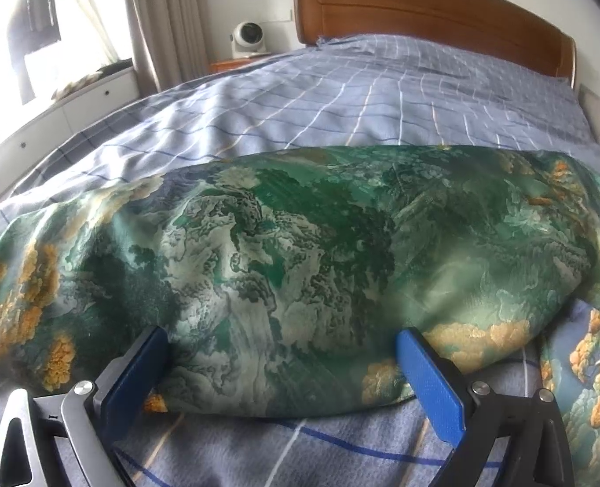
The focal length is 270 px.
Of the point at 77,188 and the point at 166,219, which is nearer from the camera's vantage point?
the point at 166,219

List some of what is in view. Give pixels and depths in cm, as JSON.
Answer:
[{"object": "blue-grey checked bed cover", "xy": [327, 90], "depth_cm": 38.7}]

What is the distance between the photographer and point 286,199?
0.124 metres

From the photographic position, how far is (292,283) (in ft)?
0.327

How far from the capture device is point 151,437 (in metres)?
0.074

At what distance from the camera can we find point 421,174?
0.141 meters

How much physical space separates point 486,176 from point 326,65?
0.571 metres

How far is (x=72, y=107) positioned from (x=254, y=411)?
1.662 meters

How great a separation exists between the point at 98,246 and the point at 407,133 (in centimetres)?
28.6

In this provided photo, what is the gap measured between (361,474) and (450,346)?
0.060 meters

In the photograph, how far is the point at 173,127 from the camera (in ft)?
0.908

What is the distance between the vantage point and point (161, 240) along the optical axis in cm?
10.8

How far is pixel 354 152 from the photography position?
16.5 centimetres

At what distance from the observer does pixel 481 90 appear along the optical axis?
0.628 meters

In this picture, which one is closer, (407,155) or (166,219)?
(166,219)

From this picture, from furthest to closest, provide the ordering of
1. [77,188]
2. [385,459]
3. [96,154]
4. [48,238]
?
1. [96,154]
2. [77,188]
3. [48,238]
4. [385,459]

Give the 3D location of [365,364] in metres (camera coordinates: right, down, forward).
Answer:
(0.025, 0.045, 0.092)

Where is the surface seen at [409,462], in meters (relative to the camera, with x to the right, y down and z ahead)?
(0.041, 0.077, 0.067)
